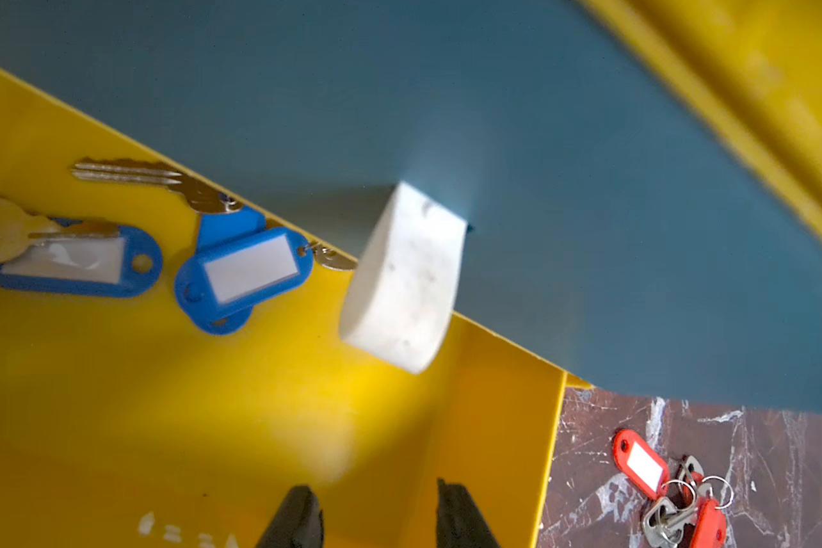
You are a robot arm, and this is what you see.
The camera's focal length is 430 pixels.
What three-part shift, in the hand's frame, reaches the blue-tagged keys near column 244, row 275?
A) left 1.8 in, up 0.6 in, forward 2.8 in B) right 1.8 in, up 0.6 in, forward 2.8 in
A

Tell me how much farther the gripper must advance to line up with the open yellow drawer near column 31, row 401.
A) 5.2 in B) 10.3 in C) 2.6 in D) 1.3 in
D

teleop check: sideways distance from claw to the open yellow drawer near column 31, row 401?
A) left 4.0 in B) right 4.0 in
A

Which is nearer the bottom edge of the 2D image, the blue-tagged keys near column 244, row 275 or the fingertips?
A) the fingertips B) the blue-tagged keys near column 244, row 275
A

